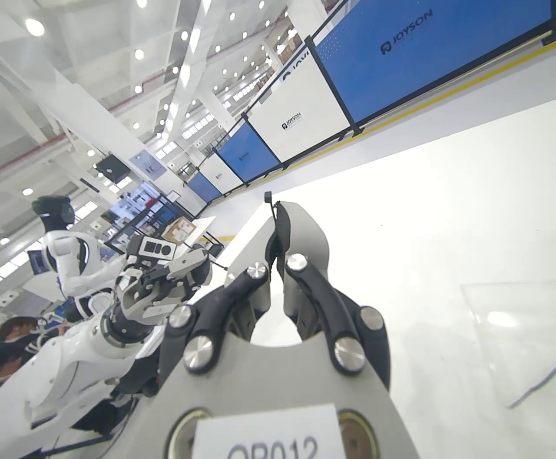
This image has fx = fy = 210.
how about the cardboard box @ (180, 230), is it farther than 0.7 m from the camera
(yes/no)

Yes

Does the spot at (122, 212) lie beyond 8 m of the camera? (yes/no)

No

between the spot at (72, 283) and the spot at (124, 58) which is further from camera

The spot at (124, 58)

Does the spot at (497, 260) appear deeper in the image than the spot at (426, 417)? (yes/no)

Yes

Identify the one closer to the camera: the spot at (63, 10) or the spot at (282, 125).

The spot at (282, 125)

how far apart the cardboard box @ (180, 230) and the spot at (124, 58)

About 5.68 m

